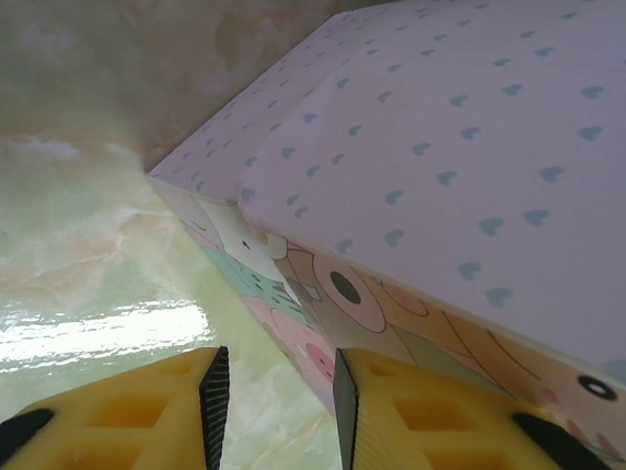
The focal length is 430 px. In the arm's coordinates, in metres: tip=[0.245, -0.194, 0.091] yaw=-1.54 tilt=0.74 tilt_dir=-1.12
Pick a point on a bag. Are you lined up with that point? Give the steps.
Bag: at (451, 141)
Going straight down, the gripper lands at: (141, 249)
Error right in the picture: about 0.025 m
Error up in the picture: about 0.043 m
Picture right, in the arm's axes = (cos(yaw), sin(yaw)) = (cos(-1.54), sin(-1.54)) = (0.031, -1.000)
Picture up, in the arm's axes = (-sin(yaw), cos(yaw)) = (1.000, 0.031)
Move = error right * picture right + error up * picture up = 0.025 * (0.031, -1.000) + 0.043 * (1.000, 0.031) = (0.044, -0.024) m
Target = tip + move = (0.245, -0.194) + (0.044, -0.024) = (0.289, -0.218) m
Length of the move = sqrt(0.044^2 + (-0.024)^2) = 0.050 m
Lined up (within 0.02 m)? 0.050 >= 0.02, so no
